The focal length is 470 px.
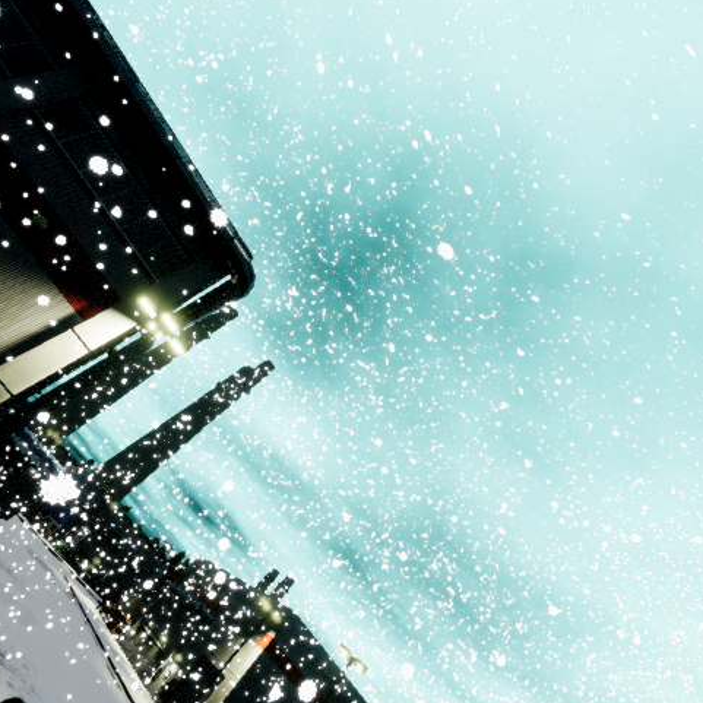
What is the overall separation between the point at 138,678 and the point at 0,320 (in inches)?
1568

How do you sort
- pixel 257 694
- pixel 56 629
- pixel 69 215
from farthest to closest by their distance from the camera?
pixel 257 694 → pixel 56 629 → pixel 69 215

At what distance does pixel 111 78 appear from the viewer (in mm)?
17460

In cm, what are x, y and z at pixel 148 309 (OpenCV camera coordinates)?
(-735, -159, 1761)

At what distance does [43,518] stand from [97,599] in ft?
50.1

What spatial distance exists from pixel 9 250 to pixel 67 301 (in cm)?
226

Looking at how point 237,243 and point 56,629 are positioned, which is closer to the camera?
point 237,243

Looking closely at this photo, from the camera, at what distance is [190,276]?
19277mm

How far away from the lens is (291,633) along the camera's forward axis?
40.3m

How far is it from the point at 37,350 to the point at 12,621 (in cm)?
1550

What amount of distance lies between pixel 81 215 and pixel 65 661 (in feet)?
76.5

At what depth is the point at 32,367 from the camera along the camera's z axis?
15931mm

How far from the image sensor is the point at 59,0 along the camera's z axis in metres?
16.8

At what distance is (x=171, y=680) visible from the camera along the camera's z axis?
41653mm

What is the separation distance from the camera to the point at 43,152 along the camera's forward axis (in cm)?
1698

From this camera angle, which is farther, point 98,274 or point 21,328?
point 98,274

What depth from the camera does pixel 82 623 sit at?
42.6 m

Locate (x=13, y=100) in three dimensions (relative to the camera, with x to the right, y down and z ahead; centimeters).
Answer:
(-1136, -856, 1649)

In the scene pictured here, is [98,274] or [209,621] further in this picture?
[209,621]

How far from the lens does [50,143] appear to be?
56.3 feet

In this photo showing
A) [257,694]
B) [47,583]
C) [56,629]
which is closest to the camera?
[56,629]

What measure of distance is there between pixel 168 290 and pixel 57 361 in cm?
451

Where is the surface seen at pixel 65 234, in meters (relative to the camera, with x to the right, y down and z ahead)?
(-9.98, -4.15, 17.08)
